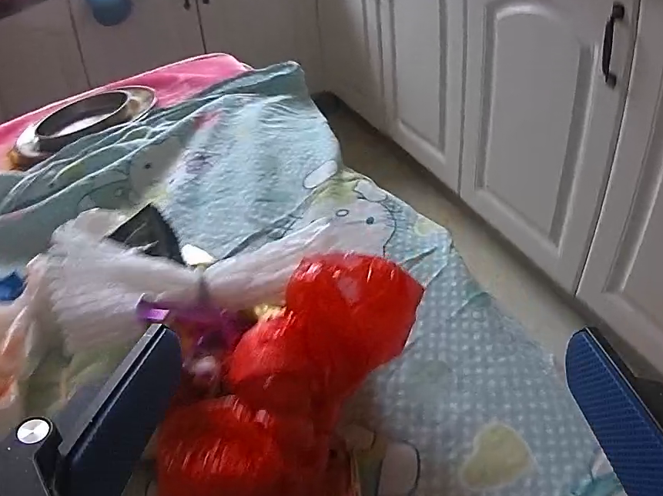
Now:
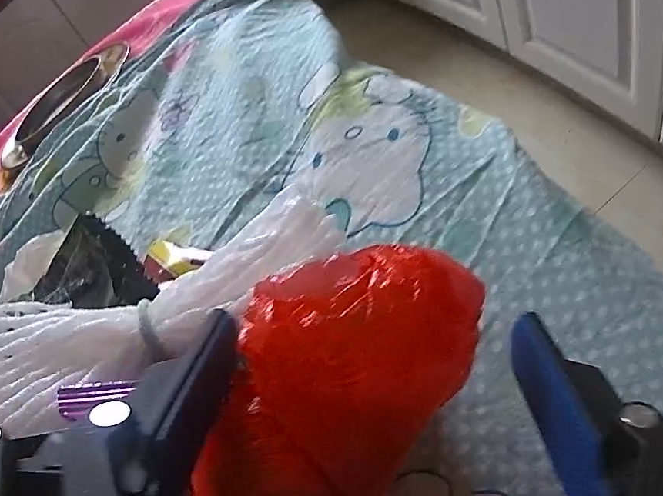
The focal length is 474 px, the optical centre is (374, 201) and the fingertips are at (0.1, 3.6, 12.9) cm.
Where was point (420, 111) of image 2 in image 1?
[390, 211]
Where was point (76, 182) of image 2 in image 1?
[104, 187]
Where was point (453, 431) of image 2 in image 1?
[380, 402]
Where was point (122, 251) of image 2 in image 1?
[173, 239]
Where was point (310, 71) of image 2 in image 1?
[315, 164]
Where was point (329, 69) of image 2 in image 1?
[331, 166]
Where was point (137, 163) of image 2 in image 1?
[159, 190]
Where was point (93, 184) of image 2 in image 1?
[117, 194]
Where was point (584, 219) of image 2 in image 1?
[488, 296]
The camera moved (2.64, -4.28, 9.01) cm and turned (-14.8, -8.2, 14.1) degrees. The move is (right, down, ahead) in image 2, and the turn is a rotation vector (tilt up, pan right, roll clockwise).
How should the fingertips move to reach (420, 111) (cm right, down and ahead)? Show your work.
Same point in image 1: (390, 211)
Lens distortion: small
Corrected for the turn = (390, 211) rotated by (14.8, 8.2, -14.1) degrees = (446, 74)
Disparity in y = 74 - 111 = -37 px
Pixels from centre = 74 - 201 = -127 px
Depth = (focal length · move down - pixels from centre · move ahead) / disparity = (474 · (-4.28) - (-127) · 9.01) / (-37) = (-2028.72 - (-1144.27)) / (-37) = -884.45 / (-37) = 23.9 cm
Right of the camera = (x - centre x) · depth / focal length = (420 - 374) · 23.9 / 474 = 2.3 cm
Down from the camera = (y - centre y) · depth / focal length = (111 - 201) · 23.9 / 474 = -4.5 cm
From the fingertips = (right, down, depth) - fingertips = (2.3, -4.5, 23.9) - (0.1, 3.6, 12.9) = (2.2, -8.1, 11.0) cm
Would closing now pinch that exact spot? no
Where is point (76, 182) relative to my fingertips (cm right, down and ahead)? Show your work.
Same point in image 1: (104, 187)
Lens distortion: too large to triangulate
Depth by eye ≈ 28.7 cm
Right of the camera ≈ -21.1 cm
Down from the camera ≈ -1.4 cm
From the fingertips = (right, down, depth) - fingertips = (-21.1, -1.4, 28.7) - (0.1, 3.6, 12.9) = (-21.2, -5.0, 15.8) cm
Would closing now pinch that exact spot? no
